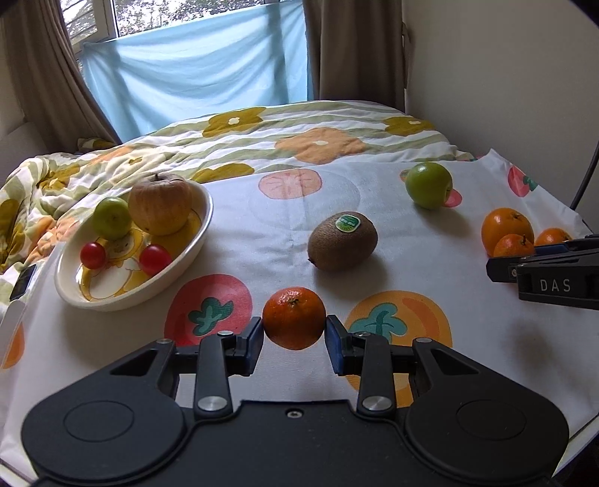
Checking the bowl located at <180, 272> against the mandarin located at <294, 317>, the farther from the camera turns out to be the bowl.
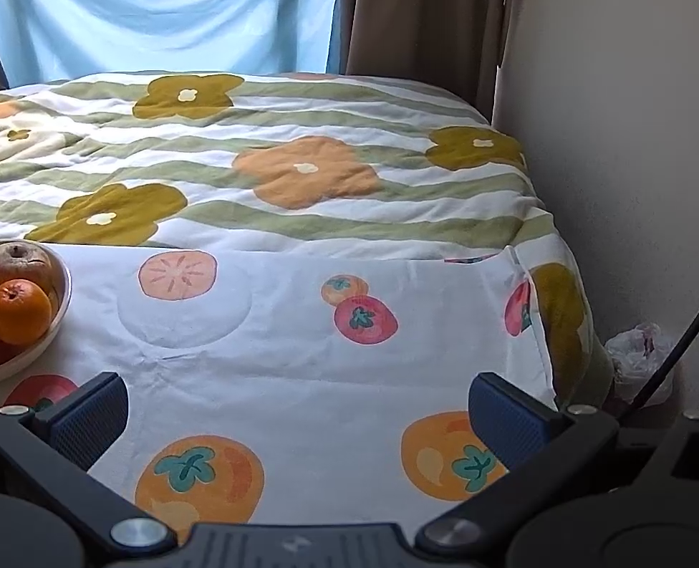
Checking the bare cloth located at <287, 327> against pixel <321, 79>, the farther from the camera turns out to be pixel <321, 79>.
